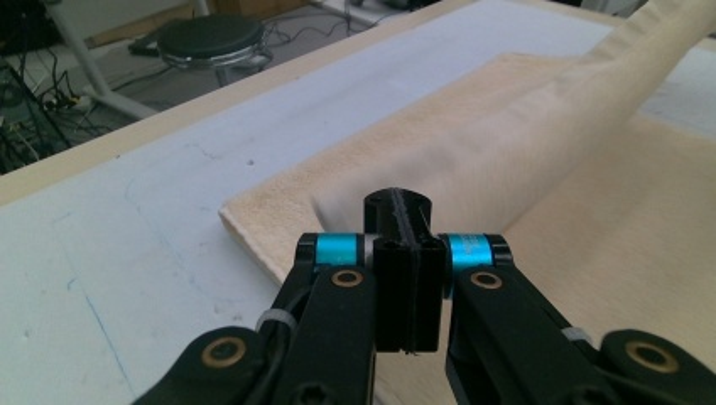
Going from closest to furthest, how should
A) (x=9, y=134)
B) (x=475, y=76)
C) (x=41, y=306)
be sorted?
(x=41, y=306) → (x=475, y=76) → (x=9, y=134)

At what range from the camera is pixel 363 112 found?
366 millimetres

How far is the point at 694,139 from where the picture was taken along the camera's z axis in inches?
12.77

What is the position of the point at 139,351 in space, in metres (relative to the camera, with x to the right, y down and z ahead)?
(-0.121, 0.082, 0.201)

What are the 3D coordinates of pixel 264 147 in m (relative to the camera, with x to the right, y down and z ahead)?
(-0.084, -0.049, 0.328)

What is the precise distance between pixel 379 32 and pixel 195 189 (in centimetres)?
36.9

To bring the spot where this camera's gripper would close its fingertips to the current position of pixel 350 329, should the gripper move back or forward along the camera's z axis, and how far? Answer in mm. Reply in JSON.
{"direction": "back", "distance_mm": 54}

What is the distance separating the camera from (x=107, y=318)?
0.22 meters

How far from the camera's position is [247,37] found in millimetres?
1058

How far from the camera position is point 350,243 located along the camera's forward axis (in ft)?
0.29

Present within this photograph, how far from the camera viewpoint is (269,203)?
26.0cm

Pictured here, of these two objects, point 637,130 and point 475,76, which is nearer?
point 637,130

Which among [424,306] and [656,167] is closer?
[424,306]

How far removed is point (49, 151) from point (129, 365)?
1.55 meters

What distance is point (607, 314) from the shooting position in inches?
8.29

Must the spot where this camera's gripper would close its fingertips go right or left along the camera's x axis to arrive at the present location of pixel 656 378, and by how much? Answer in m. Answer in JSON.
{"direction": "right", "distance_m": 0.033}

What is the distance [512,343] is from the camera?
0.186ft

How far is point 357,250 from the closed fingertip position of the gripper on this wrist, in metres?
0.03

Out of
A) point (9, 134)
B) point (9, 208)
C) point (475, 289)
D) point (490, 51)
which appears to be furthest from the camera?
point (9, 134)

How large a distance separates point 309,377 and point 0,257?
310 mm

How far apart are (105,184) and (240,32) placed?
0.94 metres

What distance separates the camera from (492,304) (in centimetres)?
6.7

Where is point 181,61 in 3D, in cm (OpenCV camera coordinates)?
(-50.1, -40.1, 103.3)

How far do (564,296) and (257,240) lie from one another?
19.3cm

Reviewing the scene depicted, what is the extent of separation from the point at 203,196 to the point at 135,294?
3.44 inches

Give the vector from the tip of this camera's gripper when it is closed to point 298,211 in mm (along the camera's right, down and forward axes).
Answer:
(-51, -1, 141)

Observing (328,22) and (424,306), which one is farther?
(328,22)
